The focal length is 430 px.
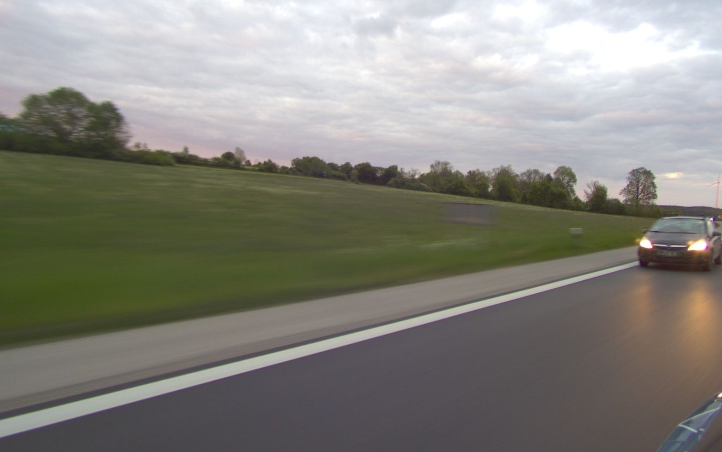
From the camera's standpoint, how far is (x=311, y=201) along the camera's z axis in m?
39.7

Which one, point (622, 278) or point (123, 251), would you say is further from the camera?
point (123, 251)

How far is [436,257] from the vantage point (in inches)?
466

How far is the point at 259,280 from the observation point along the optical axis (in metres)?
8.47

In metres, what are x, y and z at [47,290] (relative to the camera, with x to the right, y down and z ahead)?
(-4.74, 0.94, 6.38)

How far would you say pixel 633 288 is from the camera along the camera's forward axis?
29.3 feet

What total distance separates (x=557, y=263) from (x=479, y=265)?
2966mm

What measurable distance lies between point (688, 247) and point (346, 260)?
9.48 meters

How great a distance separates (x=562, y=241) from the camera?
1793 cm

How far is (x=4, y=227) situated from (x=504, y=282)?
17117mm

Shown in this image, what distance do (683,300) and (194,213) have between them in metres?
22.4

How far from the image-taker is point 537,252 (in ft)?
48.0

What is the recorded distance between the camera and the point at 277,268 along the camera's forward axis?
9.98m

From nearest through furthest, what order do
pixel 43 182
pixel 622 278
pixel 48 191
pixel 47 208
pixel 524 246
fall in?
1. pixel 622 278
2. pixel 524 246
3. pixel 47 208
4. pixel 48 191
5. pixel 43 182

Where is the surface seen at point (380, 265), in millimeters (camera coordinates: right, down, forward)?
(483, 953, 11007)

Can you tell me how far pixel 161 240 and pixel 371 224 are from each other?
45.4 feet

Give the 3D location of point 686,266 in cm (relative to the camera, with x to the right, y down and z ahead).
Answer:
(930, 110, 1271)

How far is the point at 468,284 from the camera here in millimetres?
9210

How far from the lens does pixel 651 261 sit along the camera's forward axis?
13.1 meters

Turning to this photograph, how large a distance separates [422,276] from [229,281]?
4493mm

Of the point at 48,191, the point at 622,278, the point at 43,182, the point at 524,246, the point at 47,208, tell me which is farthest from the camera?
the point at 43,182

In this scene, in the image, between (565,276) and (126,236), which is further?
(126,236)

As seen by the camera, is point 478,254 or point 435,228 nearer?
point 478,254
